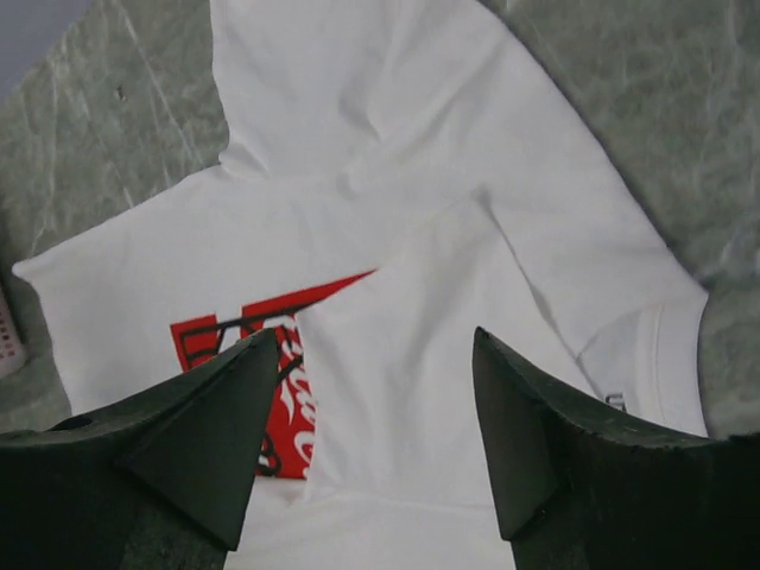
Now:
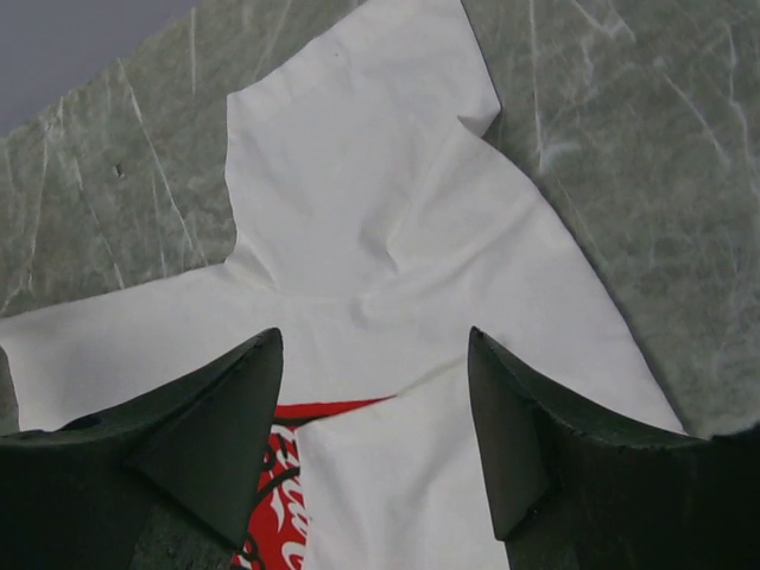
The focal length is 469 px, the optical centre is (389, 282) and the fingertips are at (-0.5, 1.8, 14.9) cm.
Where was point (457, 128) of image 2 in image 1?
out of view
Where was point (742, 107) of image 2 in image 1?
out of view
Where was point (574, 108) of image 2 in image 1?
out of view
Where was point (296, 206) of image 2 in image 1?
[280, 91]
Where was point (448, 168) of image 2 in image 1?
[413, 12]
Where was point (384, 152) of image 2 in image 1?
[356, 19]
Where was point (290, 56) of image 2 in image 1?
out of view
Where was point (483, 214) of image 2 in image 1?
[453, 59]
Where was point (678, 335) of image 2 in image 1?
[656, 153]
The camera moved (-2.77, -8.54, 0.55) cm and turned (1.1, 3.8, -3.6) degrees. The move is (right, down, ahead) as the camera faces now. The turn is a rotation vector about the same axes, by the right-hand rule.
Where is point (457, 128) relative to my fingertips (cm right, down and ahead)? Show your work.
Match in image 1: out of view, so can't triangulate
Depth by eye ≈ 26.3 cm
Right of the camera = (x - centre x) * depth / focal length = (457 - 389) * 26.3 / 469 = 3.8 cm
Down from the camera = (y - centre y) * depth / focal length = (128 - 282) * 26.3 / 469 = -8.6 cm
From the fingertips = (right, down, depth) - fingertips = (3.8, -8.6, 26.3) - (-0.5, 1.8, 14.9) = (4.3, -10.4, 11.4) cm
Between the fingers? no
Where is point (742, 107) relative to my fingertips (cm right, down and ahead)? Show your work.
Match in image 1: out of view, so can't triangulate
Depth by eye ≈ 23.0 cm
Right of the camera ≈ 17.6 cm
Down from the camera ≈ -8.7 cm
From the fingertips = (right, down, depth) - fingertips = (17.6, -8.7, 23.0) - (-0.5, 1.8, 14.9) = (18.1, -10.5, 8.1) cm
Between the fingers? no
